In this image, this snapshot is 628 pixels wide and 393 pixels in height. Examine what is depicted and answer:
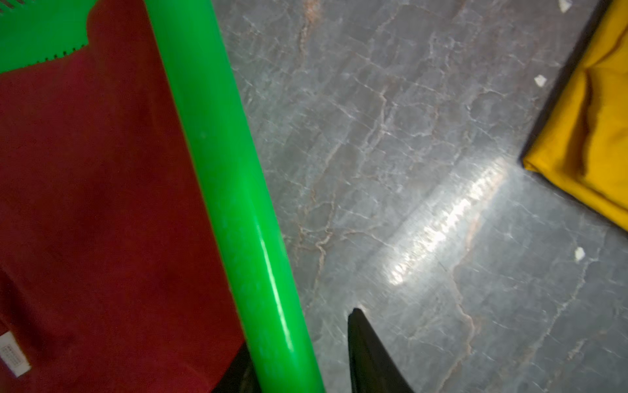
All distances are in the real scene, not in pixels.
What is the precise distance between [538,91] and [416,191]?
103 mm

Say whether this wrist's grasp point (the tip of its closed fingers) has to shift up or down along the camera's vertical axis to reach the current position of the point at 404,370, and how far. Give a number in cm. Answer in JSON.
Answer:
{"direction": "down", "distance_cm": 6.8}

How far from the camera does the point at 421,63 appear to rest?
149 millimetres

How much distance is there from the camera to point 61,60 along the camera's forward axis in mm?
144

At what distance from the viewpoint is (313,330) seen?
15.8cm

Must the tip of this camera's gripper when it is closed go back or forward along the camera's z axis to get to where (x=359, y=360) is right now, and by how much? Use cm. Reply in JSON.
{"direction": "back", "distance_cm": 2.1}

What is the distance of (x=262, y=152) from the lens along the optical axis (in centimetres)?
15.3

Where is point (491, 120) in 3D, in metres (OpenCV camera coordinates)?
(0.123, -0.048, 0.150)

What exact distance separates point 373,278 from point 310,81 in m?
0.136

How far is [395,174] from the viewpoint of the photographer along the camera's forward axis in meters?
0.153

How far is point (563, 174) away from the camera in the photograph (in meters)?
0.142

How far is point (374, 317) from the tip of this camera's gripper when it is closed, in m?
0.082

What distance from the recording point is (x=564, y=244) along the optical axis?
0.503ft

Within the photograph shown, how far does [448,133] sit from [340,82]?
0.267ft

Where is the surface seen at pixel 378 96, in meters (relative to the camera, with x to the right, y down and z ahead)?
(0.045, -0.063, 0.151)

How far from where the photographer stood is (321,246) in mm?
155

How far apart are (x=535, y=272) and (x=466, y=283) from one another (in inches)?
1.90

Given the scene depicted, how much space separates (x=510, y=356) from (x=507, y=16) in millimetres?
221

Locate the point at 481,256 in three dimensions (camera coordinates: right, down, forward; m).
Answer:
(0.119, 0.040, 0.154)

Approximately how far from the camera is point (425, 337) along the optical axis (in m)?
0.157

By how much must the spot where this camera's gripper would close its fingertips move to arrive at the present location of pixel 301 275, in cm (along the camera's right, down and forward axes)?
(-0.8, 0.3, 6.1)

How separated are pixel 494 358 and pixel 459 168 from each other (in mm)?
130
